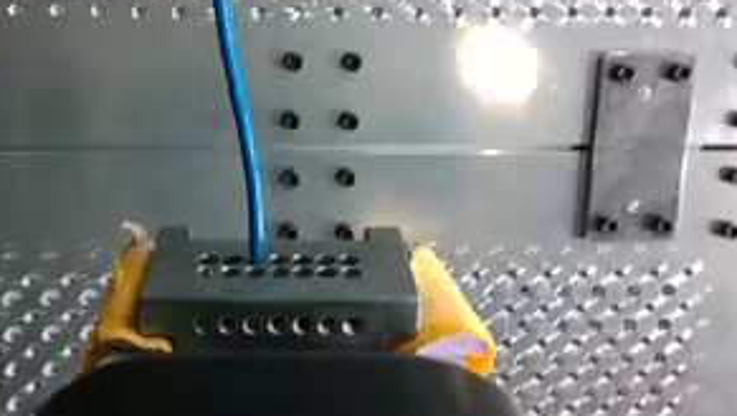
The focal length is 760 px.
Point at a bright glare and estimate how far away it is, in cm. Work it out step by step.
Position in the image: (497, 54)
Opposite edges: (459, 64), (538, 64)
Size in the image = 538 - 459 = 79 px
Physical size ≈ 4.1 cm
Distance from the camera = focal length × physical size / size in the image = 760 × 4.1 / 79 = 39.4 cm
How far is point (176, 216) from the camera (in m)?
0.402
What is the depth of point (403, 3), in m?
0.387
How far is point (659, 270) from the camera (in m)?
0.423
